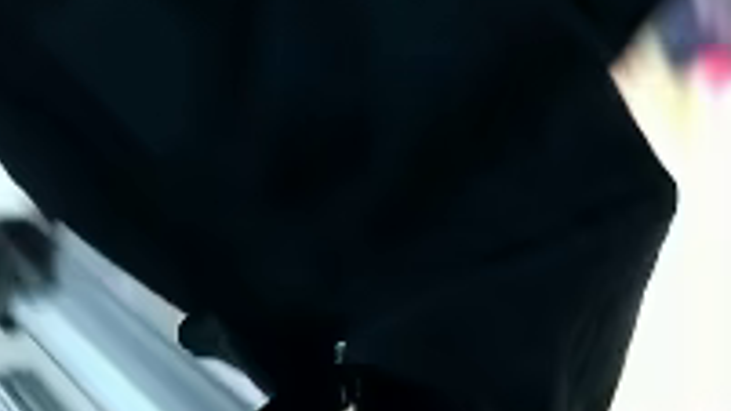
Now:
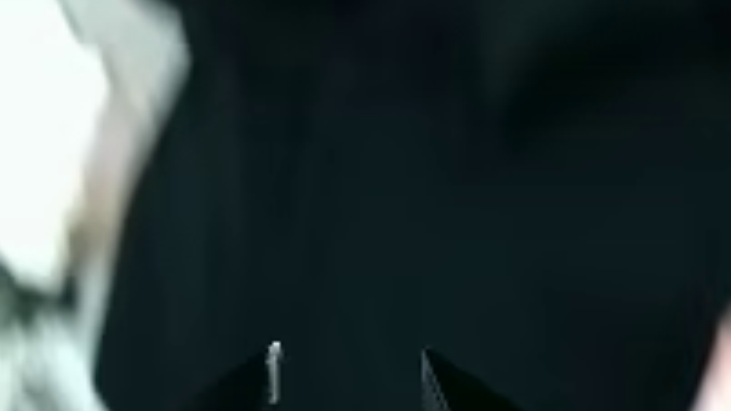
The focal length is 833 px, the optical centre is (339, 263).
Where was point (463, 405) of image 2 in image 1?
on the gripper
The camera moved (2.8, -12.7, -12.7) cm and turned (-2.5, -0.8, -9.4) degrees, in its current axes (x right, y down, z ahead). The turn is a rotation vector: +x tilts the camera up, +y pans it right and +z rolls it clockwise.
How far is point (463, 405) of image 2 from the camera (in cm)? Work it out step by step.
Same point in image 1: it moves with the camera, so can't triangulate
Estimated depth ~ 16.4 cm
